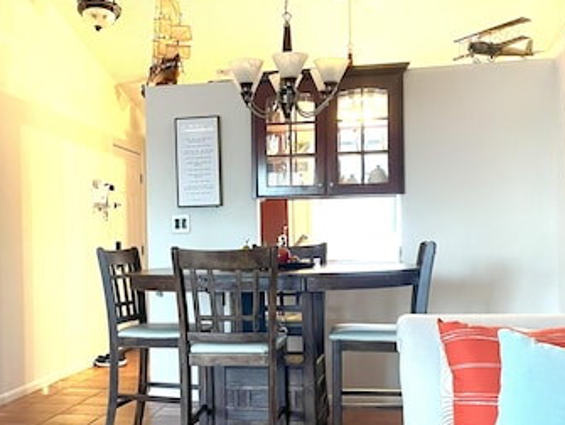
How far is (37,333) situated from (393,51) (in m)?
3.75

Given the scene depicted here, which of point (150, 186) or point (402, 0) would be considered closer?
point (150, 186)

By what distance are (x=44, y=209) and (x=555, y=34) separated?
349 cm

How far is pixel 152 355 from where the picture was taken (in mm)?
5021

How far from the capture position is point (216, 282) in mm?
3120

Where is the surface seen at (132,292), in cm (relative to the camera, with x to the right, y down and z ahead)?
(-83, 44, 408)

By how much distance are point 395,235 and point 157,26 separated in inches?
87.1

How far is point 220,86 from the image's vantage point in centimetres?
486

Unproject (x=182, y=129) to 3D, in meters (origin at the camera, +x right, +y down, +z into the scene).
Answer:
(-0.64, -0.54, 4.86)

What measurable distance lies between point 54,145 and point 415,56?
3172mm

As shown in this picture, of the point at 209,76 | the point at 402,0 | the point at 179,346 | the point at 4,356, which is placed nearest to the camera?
the point at 179,346

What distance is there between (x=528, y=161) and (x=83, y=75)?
11.4 feet

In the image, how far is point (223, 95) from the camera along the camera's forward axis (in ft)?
15.9

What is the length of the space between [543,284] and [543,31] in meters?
1.62

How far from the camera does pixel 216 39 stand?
627cm

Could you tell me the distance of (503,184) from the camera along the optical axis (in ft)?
15.6

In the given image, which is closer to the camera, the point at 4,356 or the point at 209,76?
the point at 4,356

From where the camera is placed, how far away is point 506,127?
4.76m

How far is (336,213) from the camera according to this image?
580 centimetres

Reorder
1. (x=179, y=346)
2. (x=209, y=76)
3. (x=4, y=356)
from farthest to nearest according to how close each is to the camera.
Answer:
(x=209, y=76)
(x=4, y=356)
(x=179, y=346)

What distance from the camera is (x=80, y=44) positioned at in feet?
19.8

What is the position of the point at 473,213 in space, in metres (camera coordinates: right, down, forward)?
(1.14, 0.01, 4.74)

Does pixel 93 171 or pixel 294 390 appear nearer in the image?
pixel 294 390
